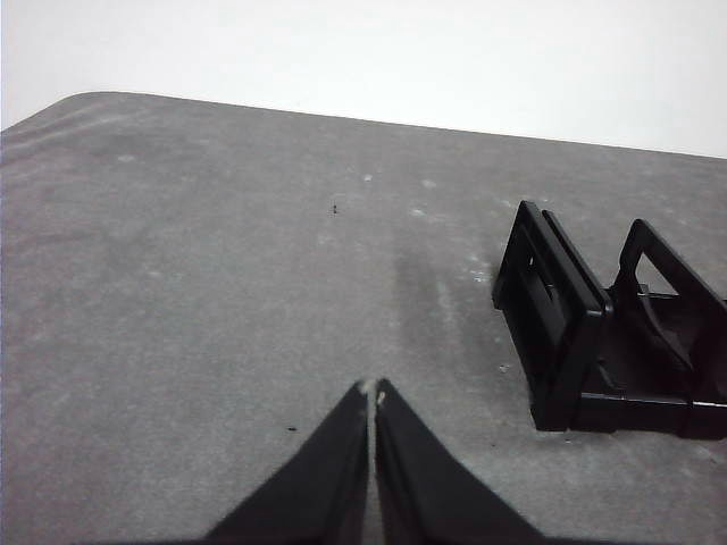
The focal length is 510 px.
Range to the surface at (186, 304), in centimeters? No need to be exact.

33 cm

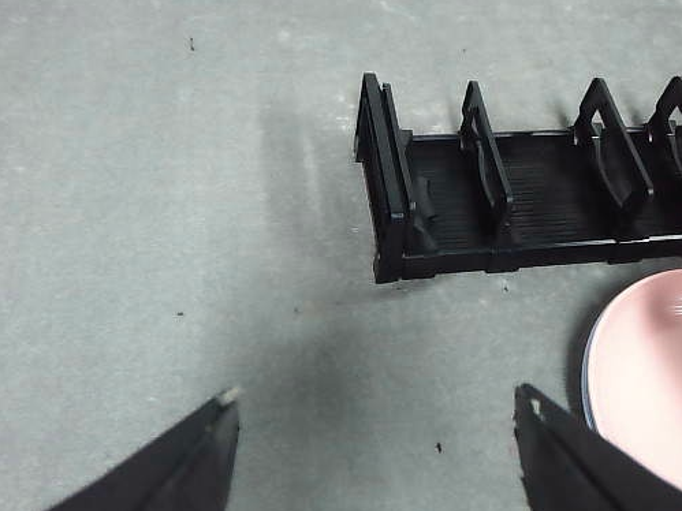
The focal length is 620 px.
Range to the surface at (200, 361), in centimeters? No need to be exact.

38 cm

